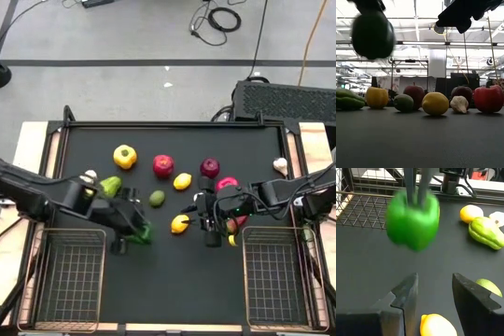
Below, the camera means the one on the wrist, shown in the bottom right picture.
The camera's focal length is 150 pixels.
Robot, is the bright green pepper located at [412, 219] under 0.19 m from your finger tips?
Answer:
Yes
